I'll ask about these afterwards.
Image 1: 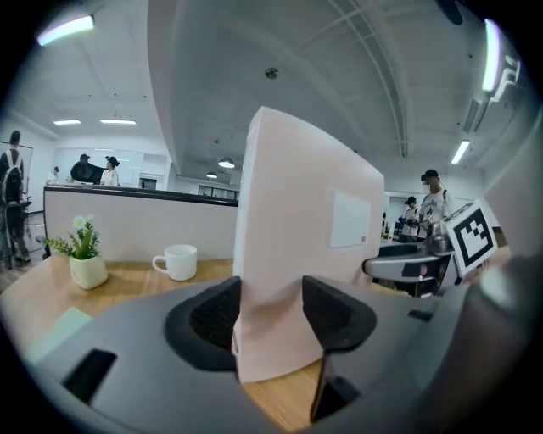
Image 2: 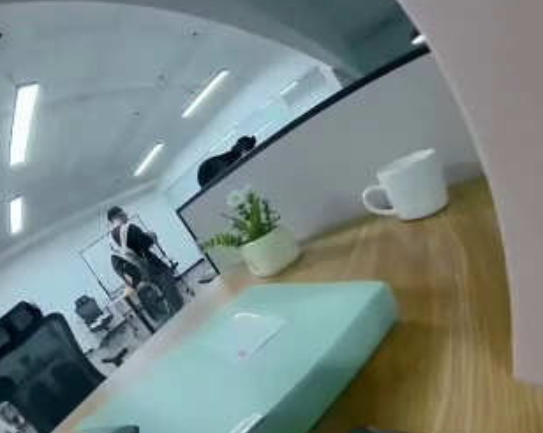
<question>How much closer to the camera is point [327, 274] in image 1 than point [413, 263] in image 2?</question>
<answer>7.5 in</answer>
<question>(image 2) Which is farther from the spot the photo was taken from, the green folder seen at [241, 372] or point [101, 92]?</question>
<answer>point [101, 92]</answer>
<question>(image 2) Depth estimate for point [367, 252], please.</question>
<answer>15.6 in</answer>
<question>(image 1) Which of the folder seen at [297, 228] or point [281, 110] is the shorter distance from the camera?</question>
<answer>the folder seen at [297, 228]</answer>
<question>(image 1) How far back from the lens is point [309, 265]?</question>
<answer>4.1 in</answer>
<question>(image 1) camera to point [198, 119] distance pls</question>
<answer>108.9 in</answer>
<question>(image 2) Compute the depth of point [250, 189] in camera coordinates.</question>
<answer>22.2 in</answer>
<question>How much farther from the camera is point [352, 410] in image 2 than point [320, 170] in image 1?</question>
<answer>1.7 in</answer>
